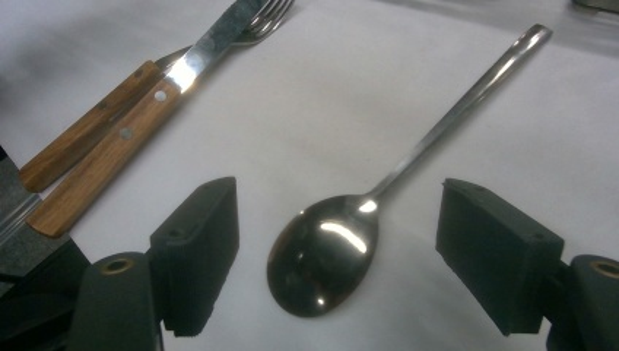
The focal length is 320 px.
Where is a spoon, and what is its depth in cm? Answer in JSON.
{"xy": [323, 249], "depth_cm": 12.6}
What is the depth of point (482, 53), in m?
0.162
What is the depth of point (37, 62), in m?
0.252
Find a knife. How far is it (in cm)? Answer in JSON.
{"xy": [53, 218], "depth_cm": 15.2}
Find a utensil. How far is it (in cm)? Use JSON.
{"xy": [108, 135], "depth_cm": 16.6}
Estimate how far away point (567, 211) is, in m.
0.116
